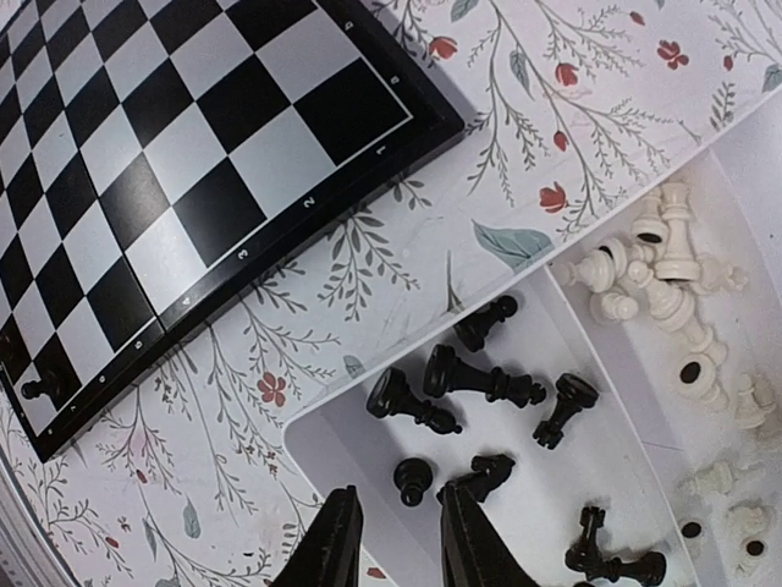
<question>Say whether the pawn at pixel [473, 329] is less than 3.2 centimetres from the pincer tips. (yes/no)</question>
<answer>no</answer>
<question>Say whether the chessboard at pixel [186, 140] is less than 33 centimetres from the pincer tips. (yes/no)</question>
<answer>yes</answer>
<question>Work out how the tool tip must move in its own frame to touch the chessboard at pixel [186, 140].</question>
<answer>left: 8.5 centimetres, then up: 8.0 centimetres, then forward: 9.8 centimetres</answer>
